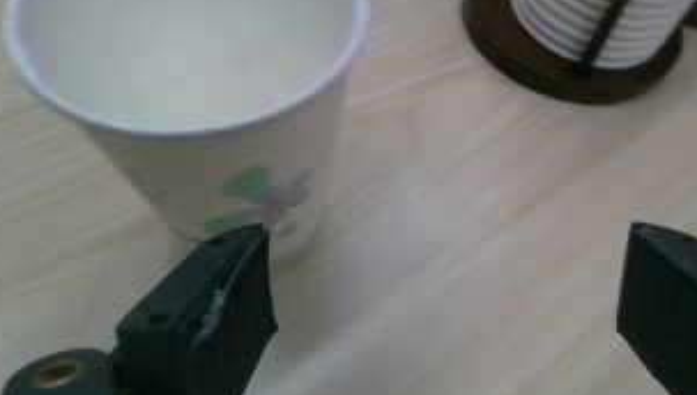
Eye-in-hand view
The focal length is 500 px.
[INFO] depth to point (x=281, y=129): 4 inches
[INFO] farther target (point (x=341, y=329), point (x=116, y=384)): point (x=341, y=329)
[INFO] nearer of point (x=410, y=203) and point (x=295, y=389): point (x=295, y=389)
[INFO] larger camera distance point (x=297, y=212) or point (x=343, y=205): point (x=343, y=205)
